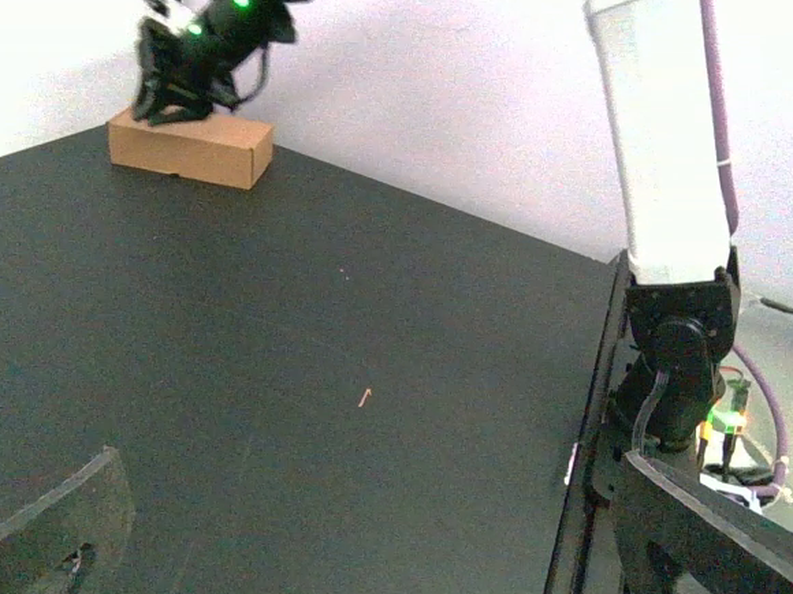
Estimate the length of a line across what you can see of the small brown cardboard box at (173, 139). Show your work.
Actual span ≈ 19.6 cm
Opposite edges: (109, 127), (270, 159)
Span in the image = √((270 - 109)² + (159 - 127)²) = 164 px
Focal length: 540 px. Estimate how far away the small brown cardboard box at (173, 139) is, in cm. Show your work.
Distance = focal length × actual span / span in the image = 540 × 19.6 / 164 = 64.5 cm
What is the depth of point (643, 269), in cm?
36.3
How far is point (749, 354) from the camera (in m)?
0.560
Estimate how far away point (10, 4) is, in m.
0.611
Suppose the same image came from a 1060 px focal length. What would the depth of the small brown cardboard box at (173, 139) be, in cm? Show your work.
Distance = focal length × actual span / span in the image = 1060 × 19.6 / 164 = 126.7 cm
